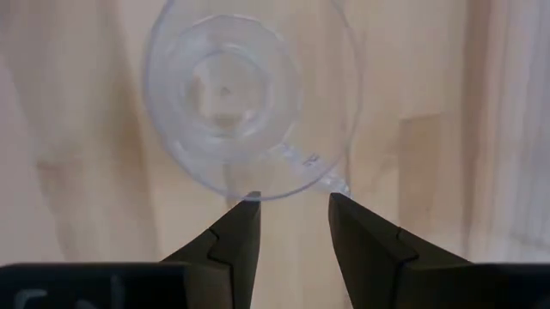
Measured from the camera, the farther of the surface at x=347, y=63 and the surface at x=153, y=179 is the surface at x=347, y=63.
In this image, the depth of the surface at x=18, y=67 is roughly 129 millimeters.
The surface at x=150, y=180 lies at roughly 158 millimeters from the camera.
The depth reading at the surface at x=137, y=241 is 162 millimeters.
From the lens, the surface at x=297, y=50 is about 175 millimeters away.
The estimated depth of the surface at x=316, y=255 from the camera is 210 millimeters.
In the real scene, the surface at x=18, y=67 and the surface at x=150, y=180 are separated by 80 millimeters, point to point.
